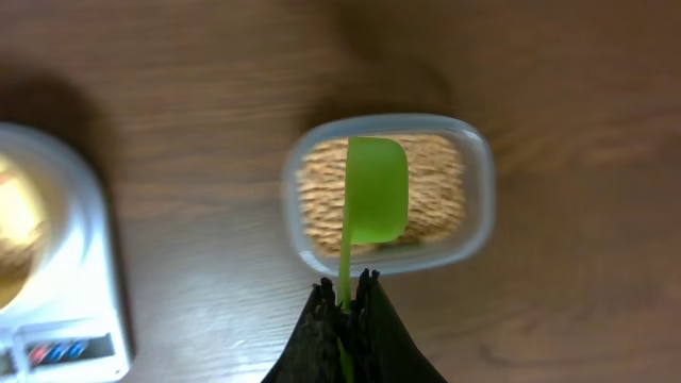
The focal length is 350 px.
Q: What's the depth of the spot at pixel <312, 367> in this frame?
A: 61 millimetres
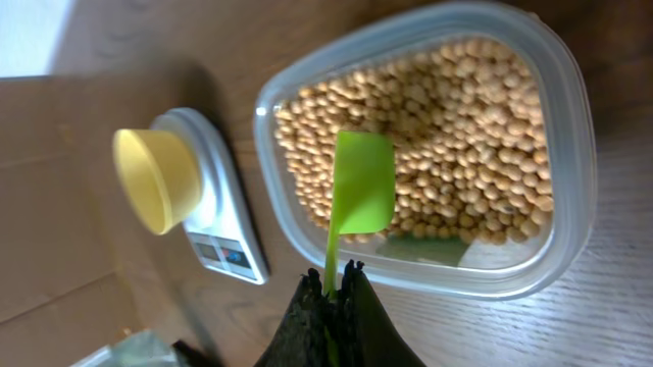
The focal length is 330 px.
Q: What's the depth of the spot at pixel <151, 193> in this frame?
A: 404 millimetres
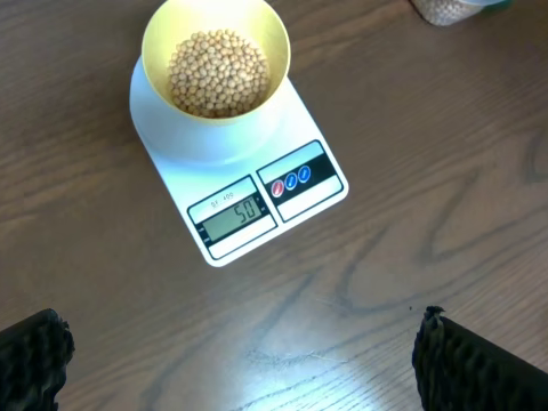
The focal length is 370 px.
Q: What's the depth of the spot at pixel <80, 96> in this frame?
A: 359 millimetres
